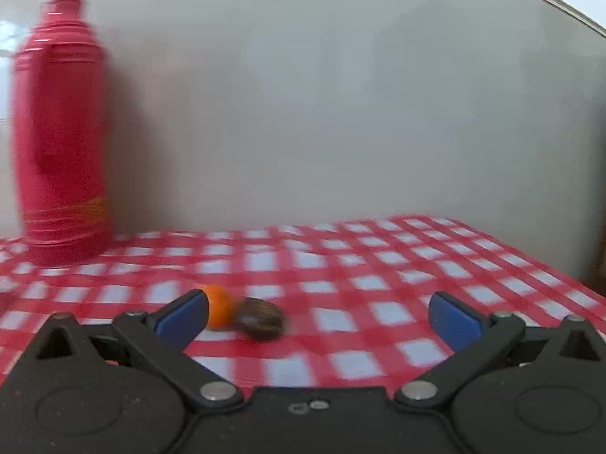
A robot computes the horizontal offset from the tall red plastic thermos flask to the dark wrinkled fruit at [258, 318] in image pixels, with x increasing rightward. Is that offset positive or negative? positive
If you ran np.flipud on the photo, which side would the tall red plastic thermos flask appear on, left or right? left
